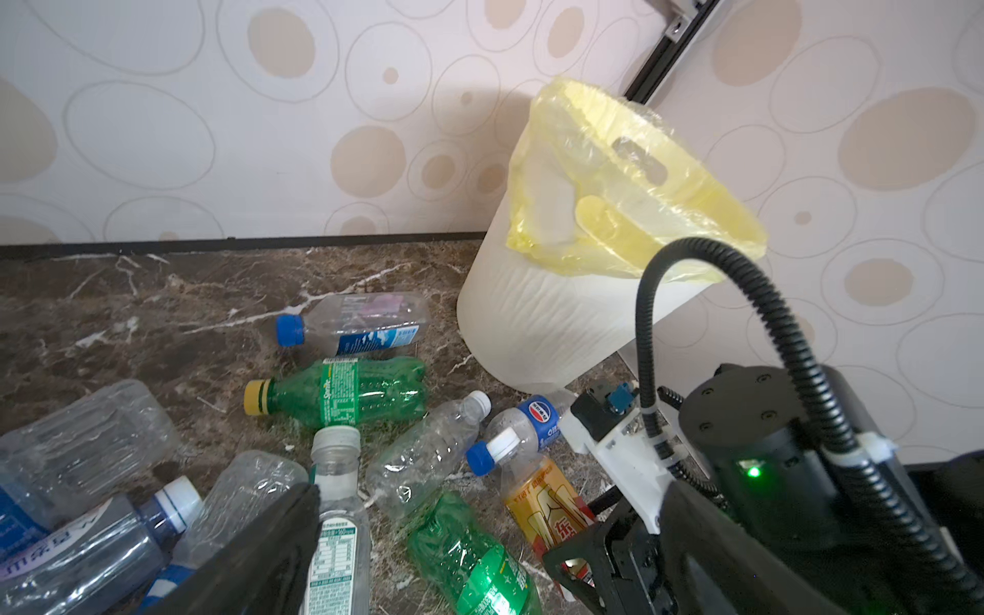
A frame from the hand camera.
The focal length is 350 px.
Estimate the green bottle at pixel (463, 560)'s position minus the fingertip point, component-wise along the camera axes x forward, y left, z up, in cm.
(19.7, 2.1, -14.9)
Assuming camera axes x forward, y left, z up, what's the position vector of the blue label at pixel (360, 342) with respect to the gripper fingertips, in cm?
(28.4, 13.9, 1.5)
